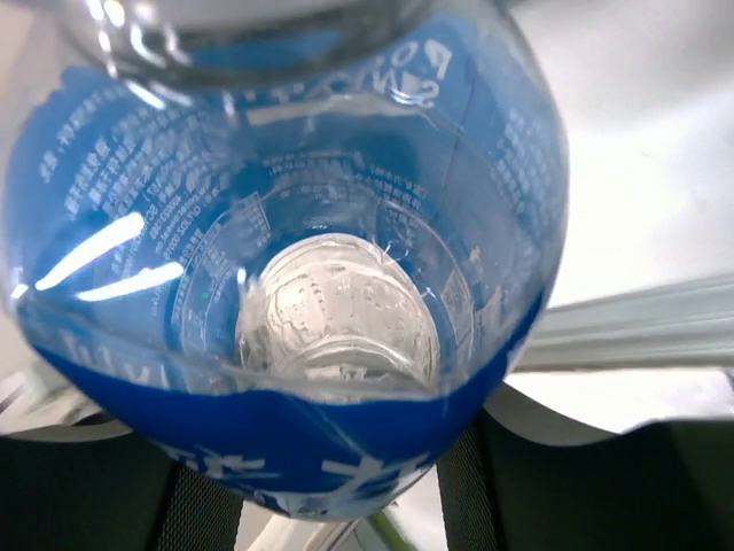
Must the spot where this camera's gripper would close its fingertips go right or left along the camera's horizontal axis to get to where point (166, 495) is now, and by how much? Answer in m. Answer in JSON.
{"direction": "left", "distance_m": 0.018}

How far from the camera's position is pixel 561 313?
1.501ft

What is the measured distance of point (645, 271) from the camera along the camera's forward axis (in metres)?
0.37

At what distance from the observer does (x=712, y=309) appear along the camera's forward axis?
35.5 centimetres

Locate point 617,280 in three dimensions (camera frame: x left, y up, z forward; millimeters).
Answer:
(-219, 2, 390)

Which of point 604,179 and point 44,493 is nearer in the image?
point 44,493

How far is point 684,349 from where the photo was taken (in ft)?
1.29

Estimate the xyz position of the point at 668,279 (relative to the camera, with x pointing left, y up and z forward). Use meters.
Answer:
(-0.244, 0.002, 0.360)

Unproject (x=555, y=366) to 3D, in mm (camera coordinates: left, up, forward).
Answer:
(-210, -94, 499)

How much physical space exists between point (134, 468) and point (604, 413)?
52.5 centimetres

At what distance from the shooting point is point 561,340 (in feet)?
1.58

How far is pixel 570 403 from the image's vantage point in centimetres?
50.0

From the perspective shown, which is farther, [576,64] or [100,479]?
[576,64]

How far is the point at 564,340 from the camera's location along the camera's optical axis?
47.8 cm

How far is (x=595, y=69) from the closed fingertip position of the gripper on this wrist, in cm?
29.1

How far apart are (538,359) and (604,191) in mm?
229

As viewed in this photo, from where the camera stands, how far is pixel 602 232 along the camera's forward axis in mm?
377

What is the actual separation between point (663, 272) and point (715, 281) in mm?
34

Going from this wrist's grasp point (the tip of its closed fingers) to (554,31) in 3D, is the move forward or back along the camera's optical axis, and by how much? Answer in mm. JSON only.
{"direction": "forward", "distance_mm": 172}

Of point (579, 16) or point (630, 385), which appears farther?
point (630, 385)

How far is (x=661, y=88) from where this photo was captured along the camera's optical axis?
29.7cm

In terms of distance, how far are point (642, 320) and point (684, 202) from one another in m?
0.12

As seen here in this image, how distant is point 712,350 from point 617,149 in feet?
0.64

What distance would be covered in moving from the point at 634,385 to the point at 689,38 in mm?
302

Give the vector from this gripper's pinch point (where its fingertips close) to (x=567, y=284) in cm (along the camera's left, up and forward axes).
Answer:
(-19.7, 1.5, 27.7)

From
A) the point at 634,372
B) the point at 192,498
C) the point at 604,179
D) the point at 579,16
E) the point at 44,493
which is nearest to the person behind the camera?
the point at 44,493

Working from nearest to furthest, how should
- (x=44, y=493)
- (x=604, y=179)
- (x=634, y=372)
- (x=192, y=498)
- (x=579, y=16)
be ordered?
(x=44, y=493), (x=192, y=498), (x=579, y=16), (x=604, y=179), (x=634, y=372)
